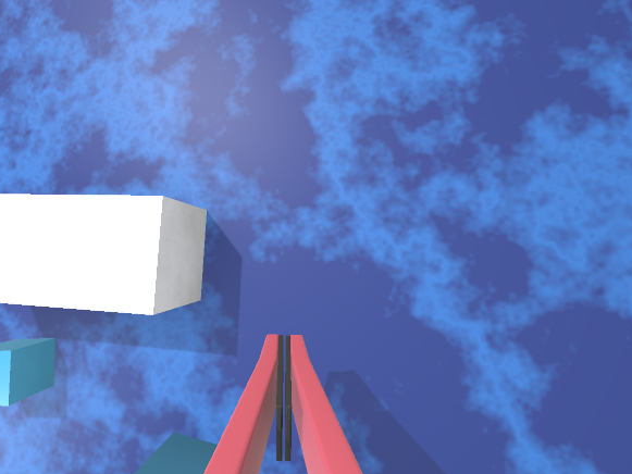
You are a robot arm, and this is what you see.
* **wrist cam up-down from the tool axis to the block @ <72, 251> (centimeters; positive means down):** -4
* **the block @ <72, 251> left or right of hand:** left
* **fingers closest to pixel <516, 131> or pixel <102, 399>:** pixel <102, 399>
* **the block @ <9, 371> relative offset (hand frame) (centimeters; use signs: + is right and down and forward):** -16, 3, 3
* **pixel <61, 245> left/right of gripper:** left
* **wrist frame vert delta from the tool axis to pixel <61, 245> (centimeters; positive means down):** -4
